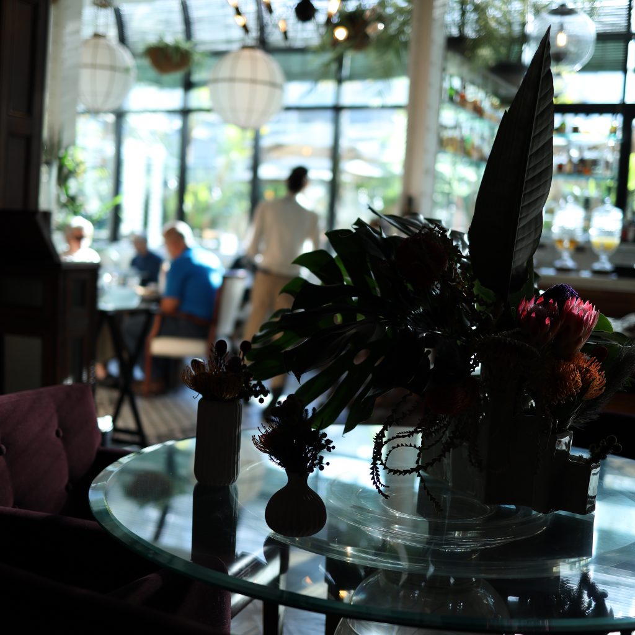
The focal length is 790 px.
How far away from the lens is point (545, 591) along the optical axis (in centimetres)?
113

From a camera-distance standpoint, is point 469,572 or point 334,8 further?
point 334,8

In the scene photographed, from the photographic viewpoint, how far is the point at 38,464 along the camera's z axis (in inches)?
68.5

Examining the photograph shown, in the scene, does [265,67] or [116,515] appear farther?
[265,67]

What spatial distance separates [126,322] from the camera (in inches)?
232

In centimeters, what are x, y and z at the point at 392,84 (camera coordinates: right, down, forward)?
(85, -264, 894)

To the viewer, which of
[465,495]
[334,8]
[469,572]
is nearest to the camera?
[469,572]

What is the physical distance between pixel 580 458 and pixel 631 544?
16cm

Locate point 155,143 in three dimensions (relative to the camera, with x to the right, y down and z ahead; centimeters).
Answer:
(-216, -232, 1055)

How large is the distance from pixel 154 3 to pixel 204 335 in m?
6.27

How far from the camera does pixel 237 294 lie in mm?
5598

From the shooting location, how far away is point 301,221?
18.5 feet

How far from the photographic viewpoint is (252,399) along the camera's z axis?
5629 millimetres

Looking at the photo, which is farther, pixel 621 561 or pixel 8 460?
pixel 8 460

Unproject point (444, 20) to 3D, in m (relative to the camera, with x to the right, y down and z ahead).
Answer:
(0.99, -2.33, 6.19)

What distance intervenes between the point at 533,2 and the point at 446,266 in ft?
20.0

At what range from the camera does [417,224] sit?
5.45ft

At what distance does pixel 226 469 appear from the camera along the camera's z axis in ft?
4.94

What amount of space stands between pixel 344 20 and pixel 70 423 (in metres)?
5.80

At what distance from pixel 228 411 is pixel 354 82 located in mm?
8244

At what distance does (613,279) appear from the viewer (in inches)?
189

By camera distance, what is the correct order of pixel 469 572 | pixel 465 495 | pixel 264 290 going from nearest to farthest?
pixel 469 572 < pixel 465 495 < pixel 264 290

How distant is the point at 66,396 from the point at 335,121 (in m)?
7.93
